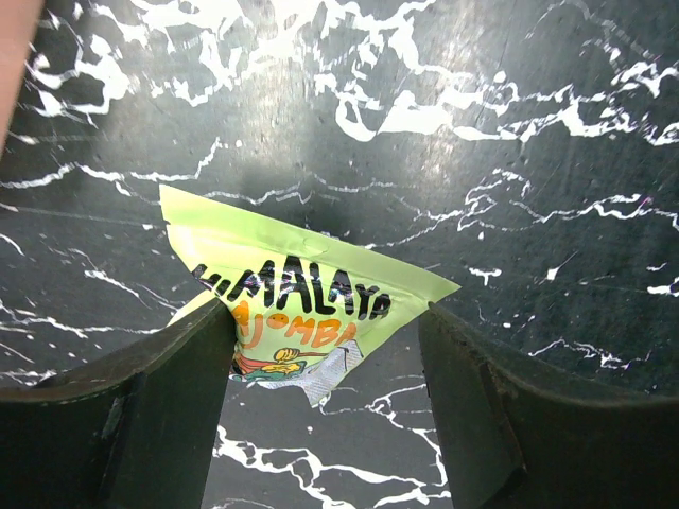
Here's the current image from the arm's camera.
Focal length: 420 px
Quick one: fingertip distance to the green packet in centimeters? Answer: The separation between the fingertips and the green packet measures 1.5 cm.
